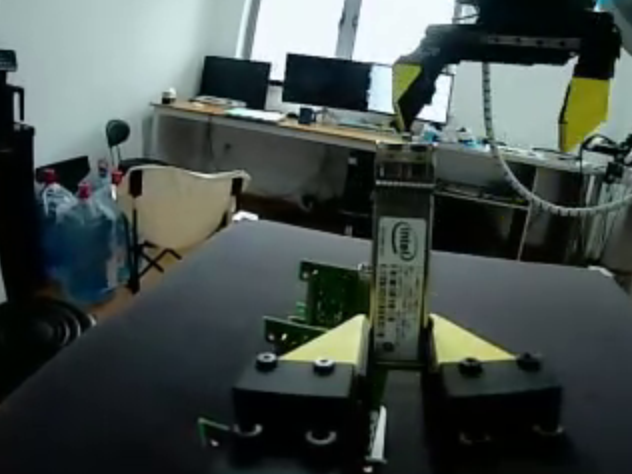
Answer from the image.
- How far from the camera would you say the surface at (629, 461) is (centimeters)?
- 25.4 centimeters
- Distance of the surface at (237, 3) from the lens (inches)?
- 121.5 inches
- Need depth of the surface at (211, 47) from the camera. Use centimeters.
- 324.6 centimeters
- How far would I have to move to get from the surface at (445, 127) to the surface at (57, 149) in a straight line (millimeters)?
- 2487 millimeters
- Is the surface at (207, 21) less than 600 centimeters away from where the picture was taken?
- yep
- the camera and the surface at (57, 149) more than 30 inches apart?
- yep
